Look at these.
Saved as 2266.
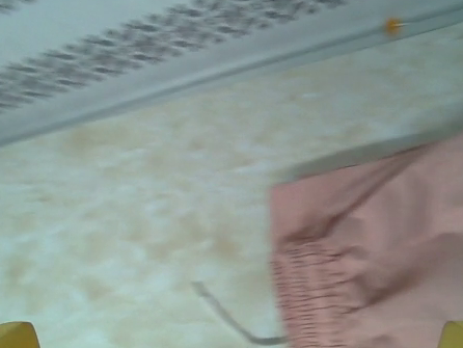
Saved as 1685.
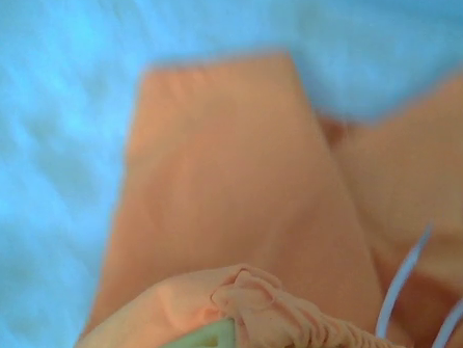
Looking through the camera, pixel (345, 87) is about 14.5 inches away.
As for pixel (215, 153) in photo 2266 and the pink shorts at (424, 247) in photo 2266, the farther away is pixel (215, 153) in photo 2266.
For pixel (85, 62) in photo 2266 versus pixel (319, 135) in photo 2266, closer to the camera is pixel (319, 135) in photo 2266.
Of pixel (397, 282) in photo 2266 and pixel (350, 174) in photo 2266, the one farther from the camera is pixel (350, 174) in photo 2266.
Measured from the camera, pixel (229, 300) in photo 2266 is 15.8 inches away.
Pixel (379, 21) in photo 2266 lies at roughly 20.0 inches from the camera.
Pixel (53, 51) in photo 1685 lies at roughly 16.1 inches from the camera.
